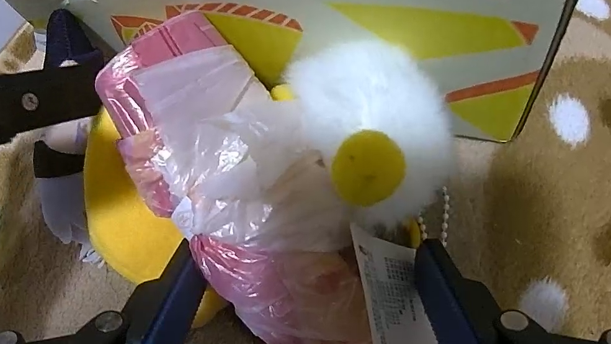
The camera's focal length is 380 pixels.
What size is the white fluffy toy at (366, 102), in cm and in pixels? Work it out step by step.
Real size ≈ 5.6 cm
Opposite edges: (334, 43), (424, 208)
Apparent size = √((424 − 334)² + (208 − 43)²) = 188 px
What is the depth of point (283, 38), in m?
0.112
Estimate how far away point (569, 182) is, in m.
0.124
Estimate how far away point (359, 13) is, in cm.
9.5
